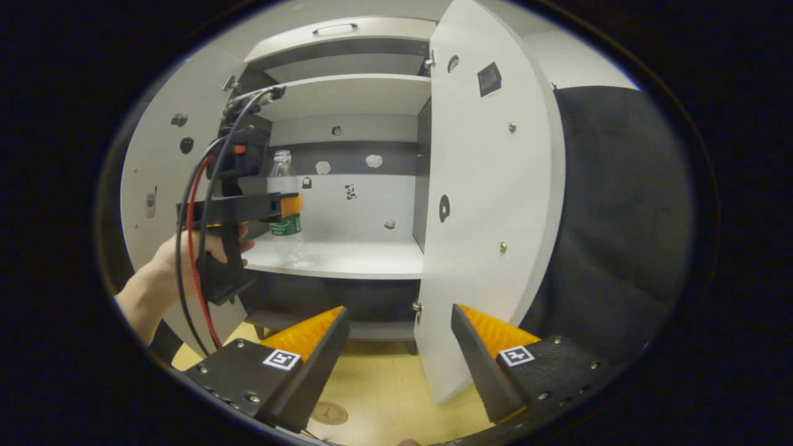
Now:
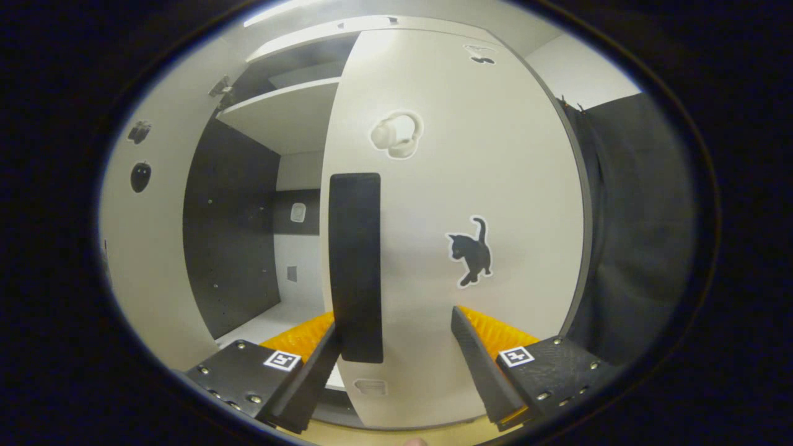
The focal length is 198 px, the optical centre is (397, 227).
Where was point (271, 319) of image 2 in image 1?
[261, 239]
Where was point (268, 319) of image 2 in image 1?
[259, 239]
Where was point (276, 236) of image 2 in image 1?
[268, 180]
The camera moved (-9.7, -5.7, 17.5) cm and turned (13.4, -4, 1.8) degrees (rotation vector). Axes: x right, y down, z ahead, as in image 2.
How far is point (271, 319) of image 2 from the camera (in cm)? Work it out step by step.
Match in image 1: (261, 239)
Lens distortion: too large to triangulate
Depth by eye ≈ 31.7 cm
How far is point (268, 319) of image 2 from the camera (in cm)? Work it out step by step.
Match in image 1: (259, 239)
Lens distortion: too large to triangulate
Depth by eye ≈ 31.6 cm
